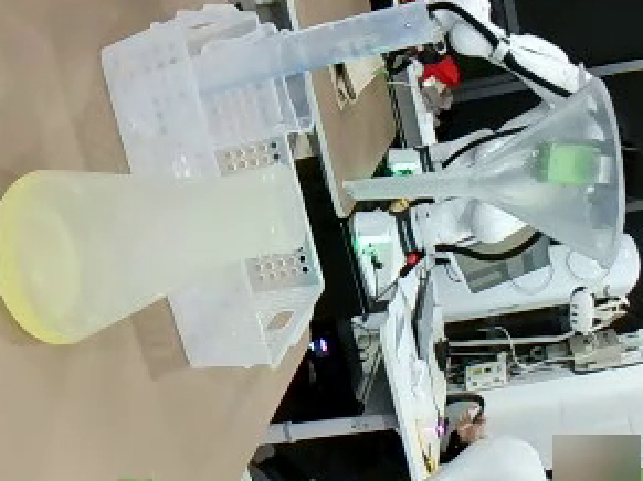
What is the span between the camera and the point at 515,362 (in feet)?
16.00

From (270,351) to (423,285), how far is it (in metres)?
2.01

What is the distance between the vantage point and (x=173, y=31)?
1.864ft

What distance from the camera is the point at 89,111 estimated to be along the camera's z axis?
0.56 m

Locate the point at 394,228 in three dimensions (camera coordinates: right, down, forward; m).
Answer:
(0.181, -0.031, 1.995)

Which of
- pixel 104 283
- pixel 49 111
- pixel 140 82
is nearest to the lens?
pixel 104 283

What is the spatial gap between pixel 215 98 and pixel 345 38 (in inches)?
4.66

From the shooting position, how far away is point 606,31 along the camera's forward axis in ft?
13.87

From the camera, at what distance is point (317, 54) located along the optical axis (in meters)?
0.60

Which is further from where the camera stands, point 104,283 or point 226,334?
point 226,334

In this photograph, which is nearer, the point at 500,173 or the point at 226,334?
the point at 500,173

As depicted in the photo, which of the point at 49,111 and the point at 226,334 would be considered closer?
the point at 49,111

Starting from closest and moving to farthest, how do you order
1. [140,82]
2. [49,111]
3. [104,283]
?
1. [104,283]
2. [49,111]
3. [140,82]

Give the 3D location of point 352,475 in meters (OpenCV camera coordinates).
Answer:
(0.091, 0.740, 2.448)

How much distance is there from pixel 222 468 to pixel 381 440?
175.0 cm

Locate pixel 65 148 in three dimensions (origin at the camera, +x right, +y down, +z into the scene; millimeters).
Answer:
(-174, -63, 524)

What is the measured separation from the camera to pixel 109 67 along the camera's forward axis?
58.8 centimetres

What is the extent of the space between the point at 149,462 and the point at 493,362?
14.928 ft

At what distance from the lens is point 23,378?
1.420 feet

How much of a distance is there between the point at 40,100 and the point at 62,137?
33 millimetres

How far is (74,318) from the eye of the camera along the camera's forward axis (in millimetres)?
440

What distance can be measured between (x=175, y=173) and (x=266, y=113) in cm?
15.0

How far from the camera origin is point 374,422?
2.12 meters
